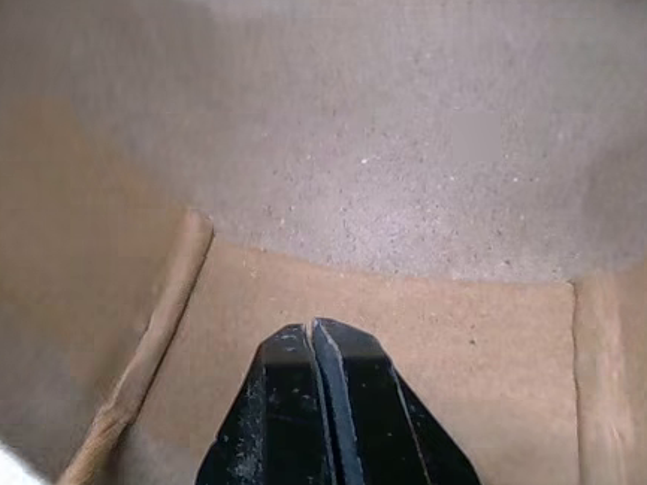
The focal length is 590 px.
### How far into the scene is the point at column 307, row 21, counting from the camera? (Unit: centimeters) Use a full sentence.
The range from the camera to the point at column 307, row 21 is 15.9 cm.

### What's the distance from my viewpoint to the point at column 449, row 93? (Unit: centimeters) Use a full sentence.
The point at column 449, row 93 has a depth from the camera of 14.8 cm.

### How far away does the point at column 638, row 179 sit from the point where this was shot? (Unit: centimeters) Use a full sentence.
In camera coordinates, the point at column 638, row 179 has a depth of 13.2 cm.

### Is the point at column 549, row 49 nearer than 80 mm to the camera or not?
No.

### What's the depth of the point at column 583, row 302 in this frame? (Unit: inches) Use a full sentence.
The point at column 583, row 302 sits 4.8 in from the camera.

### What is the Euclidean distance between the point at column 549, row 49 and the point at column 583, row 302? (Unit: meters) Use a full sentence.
In the real scene, the point at column 549, row 49 and the point at column 583, row 302 are separated by 0.063 m, point to point.

